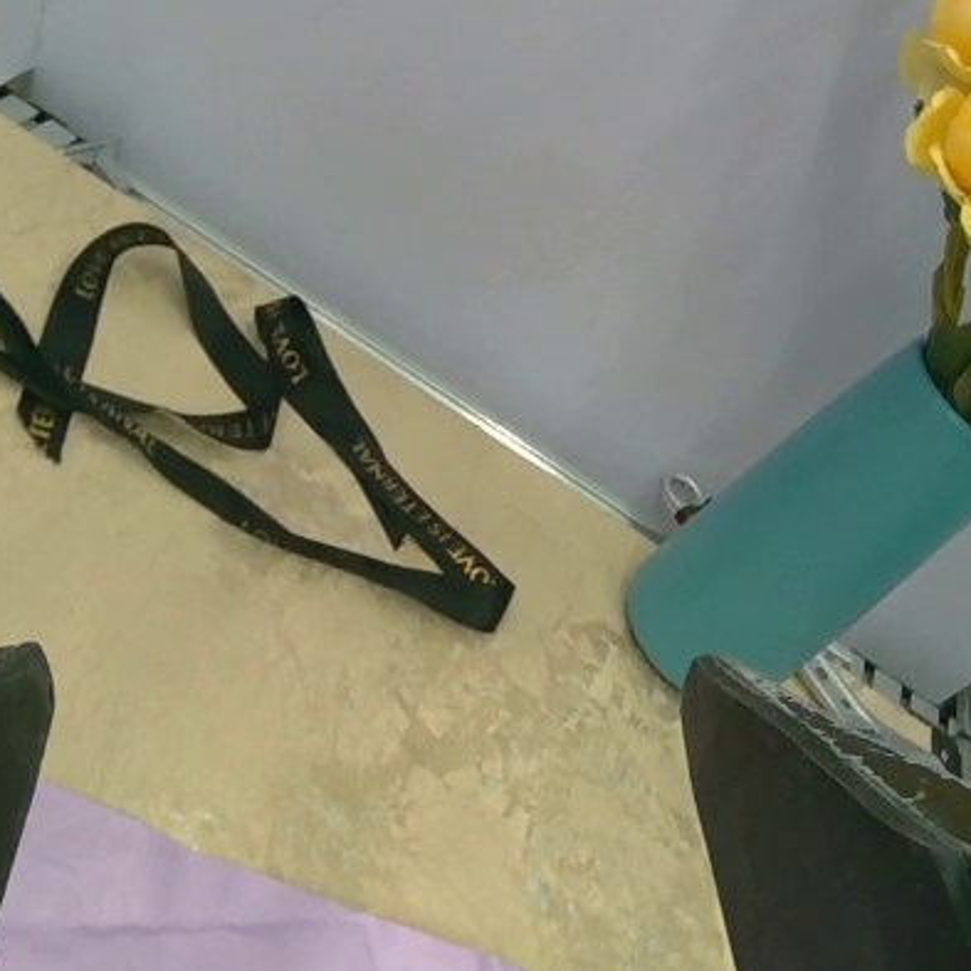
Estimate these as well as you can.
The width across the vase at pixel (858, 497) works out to 3 inches.
